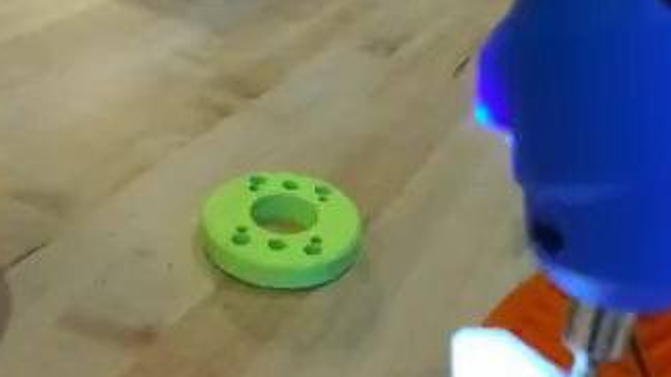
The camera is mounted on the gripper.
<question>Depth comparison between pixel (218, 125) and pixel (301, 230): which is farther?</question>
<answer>pixel (218, 125)</answer>
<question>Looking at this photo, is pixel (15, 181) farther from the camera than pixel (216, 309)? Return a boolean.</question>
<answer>True</answer>
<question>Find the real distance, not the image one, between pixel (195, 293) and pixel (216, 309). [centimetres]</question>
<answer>1.6</answer>
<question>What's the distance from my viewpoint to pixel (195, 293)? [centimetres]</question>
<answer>40.1</answer>
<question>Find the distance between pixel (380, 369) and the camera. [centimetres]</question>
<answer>37.0</answer>
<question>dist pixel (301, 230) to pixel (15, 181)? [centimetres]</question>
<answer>16.8</answer>
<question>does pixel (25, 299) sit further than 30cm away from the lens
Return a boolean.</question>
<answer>True</answer>
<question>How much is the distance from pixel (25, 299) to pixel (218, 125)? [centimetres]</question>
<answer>19.9</answer>
